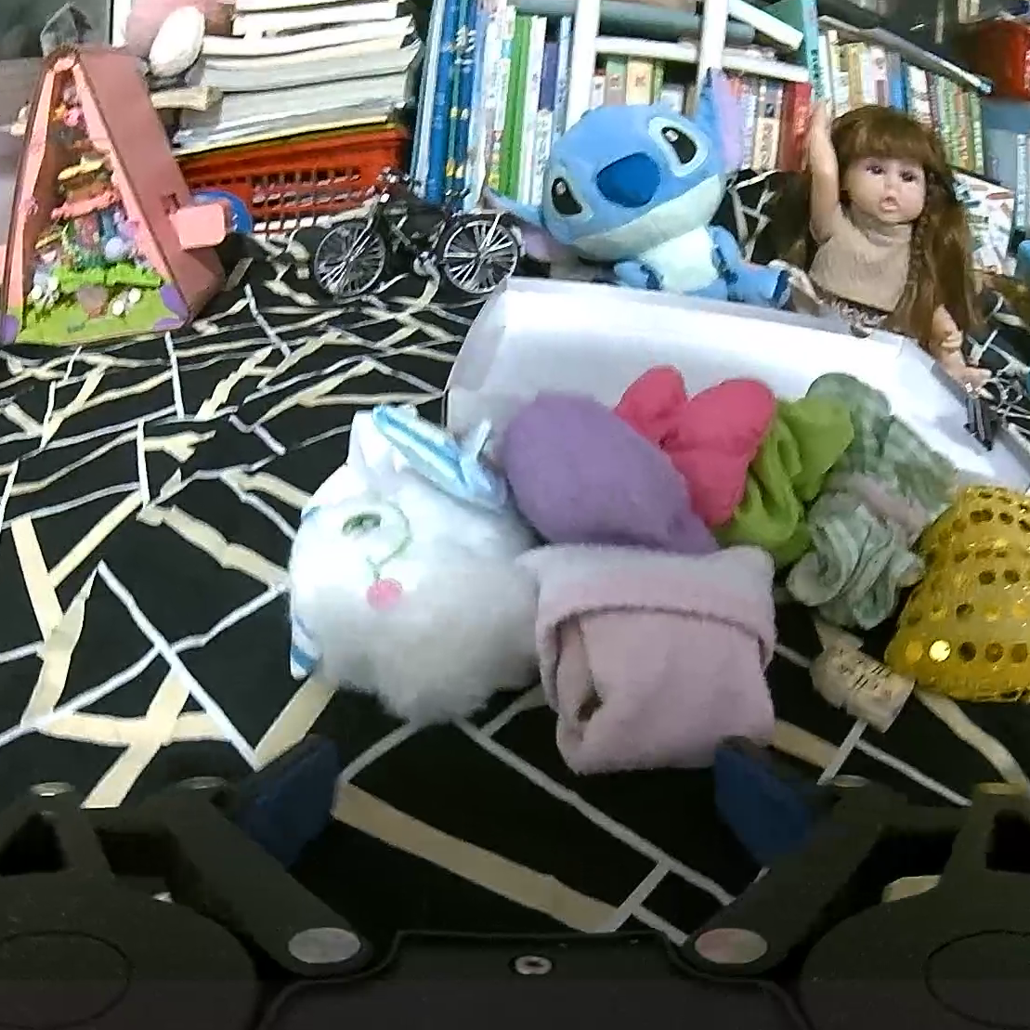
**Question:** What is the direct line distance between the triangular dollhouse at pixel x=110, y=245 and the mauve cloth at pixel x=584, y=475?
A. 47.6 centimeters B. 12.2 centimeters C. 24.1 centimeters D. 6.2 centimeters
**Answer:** A

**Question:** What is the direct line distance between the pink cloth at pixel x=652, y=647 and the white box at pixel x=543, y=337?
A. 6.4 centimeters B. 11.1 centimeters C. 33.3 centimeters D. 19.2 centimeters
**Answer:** C

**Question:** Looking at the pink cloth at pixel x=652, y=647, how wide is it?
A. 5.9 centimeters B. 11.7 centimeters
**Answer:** A

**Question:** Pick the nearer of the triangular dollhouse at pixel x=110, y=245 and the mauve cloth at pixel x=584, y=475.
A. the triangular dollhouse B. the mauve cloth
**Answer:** B

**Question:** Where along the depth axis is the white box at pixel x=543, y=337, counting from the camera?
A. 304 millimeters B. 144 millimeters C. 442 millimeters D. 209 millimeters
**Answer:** C

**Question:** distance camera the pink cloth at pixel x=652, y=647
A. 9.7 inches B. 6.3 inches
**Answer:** B

